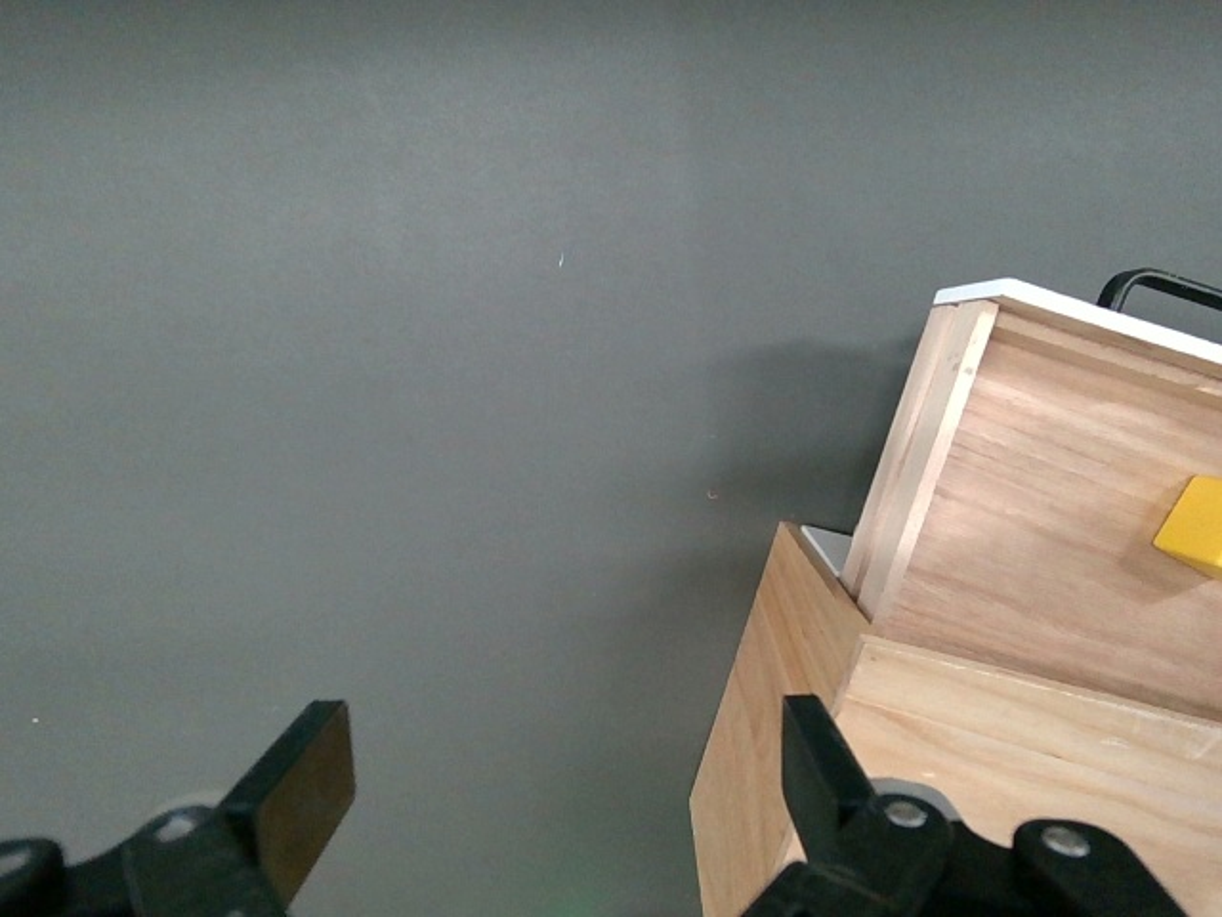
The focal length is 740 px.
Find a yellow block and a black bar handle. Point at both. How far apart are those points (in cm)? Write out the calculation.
Yellow block: pixel (1190, 535), depth ≈ 42.2 cm
Black bar handle: pixel (1173, 285), depth ≈ 38.7 cm
Gap across the image ≈ 14.0 cm
Depth gap = 42.2 - 38.7 = 3.5 cm
Straight-line distance = √(gap across the image² + depth gap²) = √(14.0² + 3.5²) = 14.4 cm
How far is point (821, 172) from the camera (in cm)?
51.2
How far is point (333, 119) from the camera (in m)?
0.509
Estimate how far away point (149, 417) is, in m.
0.559
